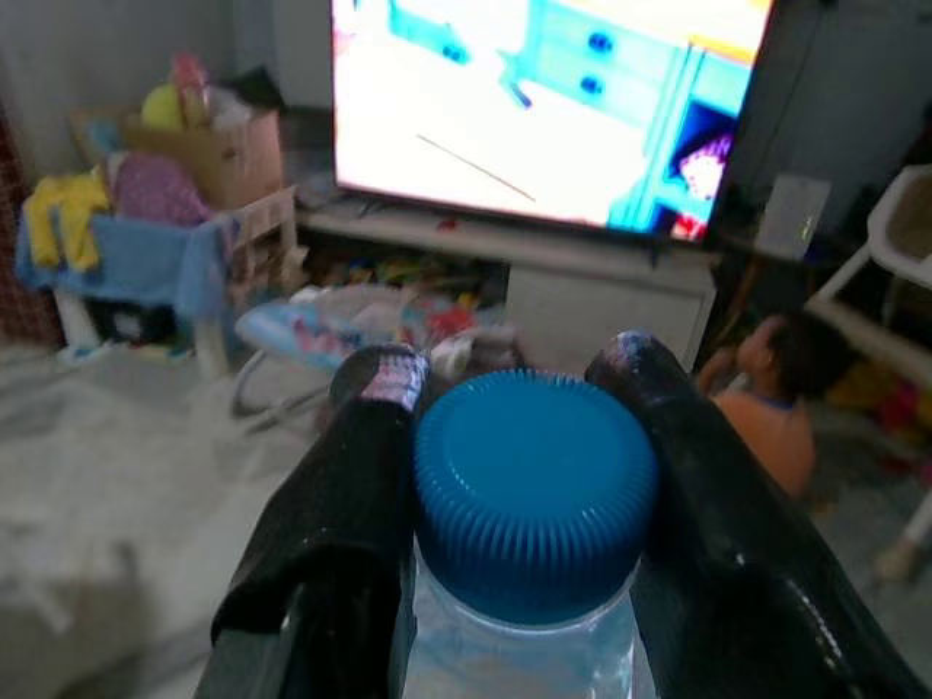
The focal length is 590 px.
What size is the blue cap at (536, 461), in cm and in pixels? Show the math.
True size ≈ 3.1 cm
Opposite edges: (536, 373), (536, 624)
Size in pixels = 624 − 373 = 251 px
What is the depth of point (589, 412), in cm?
7.3
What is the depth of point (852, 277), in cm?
129.9
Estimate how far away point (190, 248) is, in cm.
130.1
